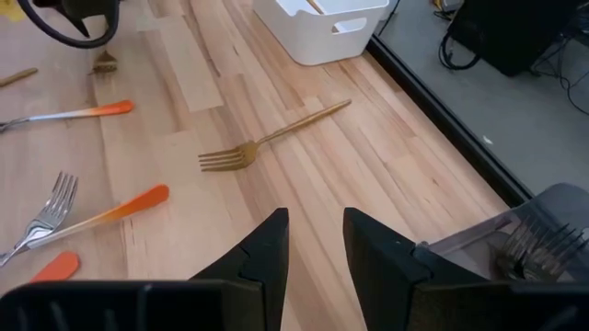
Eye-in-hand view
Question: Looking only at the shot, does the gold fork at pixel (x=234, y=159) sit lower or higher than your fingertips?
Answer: In the shot, the gold fork at pixel (x=234, y=159) appears higher than the fingertips.

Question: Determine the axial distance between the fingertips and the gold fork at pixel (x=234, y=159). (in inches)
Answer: The gold fork at pixel (x=234, y=159) is 7.7 inches ahead.

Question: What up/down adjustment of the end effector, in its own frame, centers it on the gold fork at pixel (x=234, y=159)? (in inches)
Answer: The up/down move of the end effector in its own frame that lines it up with the gold fork at pixel (x=234, y=159) is 1.8 inches down.

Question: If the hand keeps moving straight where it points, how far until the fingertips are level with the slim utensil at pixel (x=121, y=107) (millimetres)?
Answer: 239 millimetres or so.

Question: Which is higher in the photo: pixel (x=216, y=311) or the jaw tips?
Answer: The jaw tips are higher in the photo.

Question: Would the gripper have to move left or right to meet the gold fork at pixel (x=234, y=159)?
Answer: I'd say left.

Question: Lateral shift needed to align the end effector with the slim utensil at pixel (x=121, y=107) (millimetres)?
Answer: Something like 202 millimetres to the left.

